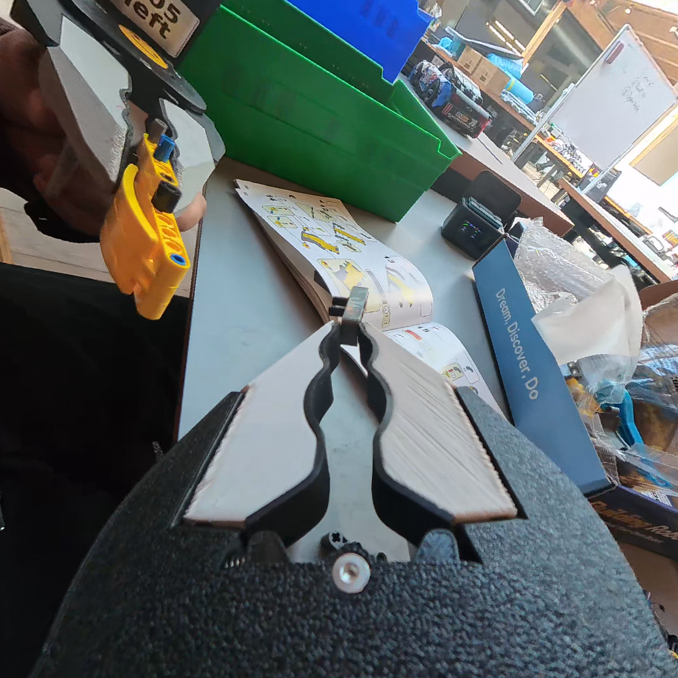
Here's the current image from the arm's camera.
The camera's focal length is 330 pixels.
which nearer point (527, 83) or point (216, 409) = Point (216, 409).
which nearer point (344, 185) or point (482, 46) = Point (344, 185).
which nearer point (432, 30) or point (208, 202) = Point (208, 202).
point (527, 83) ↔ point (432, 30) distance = 168.5 cm.
